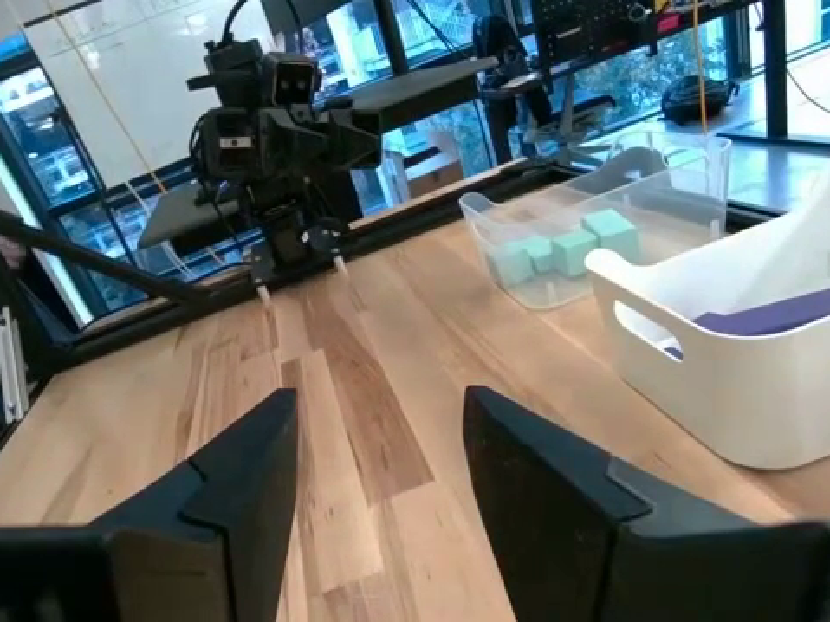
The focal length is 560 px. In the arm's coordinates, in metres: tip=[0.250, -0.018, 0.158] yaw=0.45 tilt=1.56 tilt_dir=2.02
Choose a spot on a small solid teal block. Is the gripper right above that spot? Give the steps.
Small solid teal block: pixel (576, 243)
Going straight down, the gripper lands: below the picture
Offset right in the picture ≈ 0.153 m
Offset up in the picture ≈ 0.336 m
Picture right, in the arm's axes = (cos(yaw), sin(yaw)) = (cos(0.45), sin(0.45)) = (0.900, 0.435)
Picture up, in the arm's axes = (-sin(yaw), cos(yaw)) = (-0.435, 0.900)
Move = offset right × picture right + offset up × picture up = 0.153 × (0.900, 0.435) + 0.336 × (-0.435, 0.900) = (-0.008, 0.369) m
New position = tip + move = (0.250, -0.018) + (-0.008, 0.369) = (0.242, 0.351) m
Distance to move = √((-0.008)² + 0.369²) = 0.369 m
Lined up (within 0.02 m)? 0.369 ≥ 0.02, so no
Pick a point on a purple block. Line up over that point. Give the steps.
Purple block: pixel (784, 314)
Going straight down, the gripper lands: below the picture
Offset right in the picture ≈ 0.209 m
Offset up in the picture ≈ 0.194 m
Picture right, in the arm's axes = (cos(yaw), sin(yaw)) = (cos(0.45), sin(0.45)) = (0.900, 0.435)
Picture up, in the arm's axes = (-sin(yaw), cos(yaw)) = (-0.435, 0.900)
Move = offset right × picture right + offset up × picture up = 0.209 × (0.900, 0.435) + 0.194 × (-0.435, 0.900) = (0.104, 0.266) m
New position = tip + move = (0.250, -0.018) + (0.104, 0.266) = (0.354, 0.248) m
Distance to move = √(0.104² + 0.266²) = 0.286 m
Lined up to begin with (within 0.02 m)? 0.286 ≥ 0.02, so no
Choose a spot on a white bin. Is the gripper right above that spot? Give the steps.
White bin: pixel (771, 395)
Going straight down, the gripper lands: below the picture
Offset right in the picture ≈ 0.150 m
Offset up in the picture ≈ 0.117 m
Picture right, in the arm's axes = (cos(yaw), sin(yaw)) = (cos(0.45), sin(0.45)) = (0.900, 0.435)
Picture up, in the arm's axes = (-sin(yaw), cos(yaw)) = (-0.435, 0.900)
Move = offset right × picture right + offset up × picture up = 0.150 × (0.900, 0.435) + 0.117 × (-0.435, 0.900) = (0.084, 0.171) m
New position = tip + move = (0.250, -0.018) + (0.084, 0.171) = (0.334, 0.153) m
Distance to move = √(0.084² + 0.171²) = 0.191 m
Lined up (within 0.02 m)? 0.191 ≥ 0.02, so no
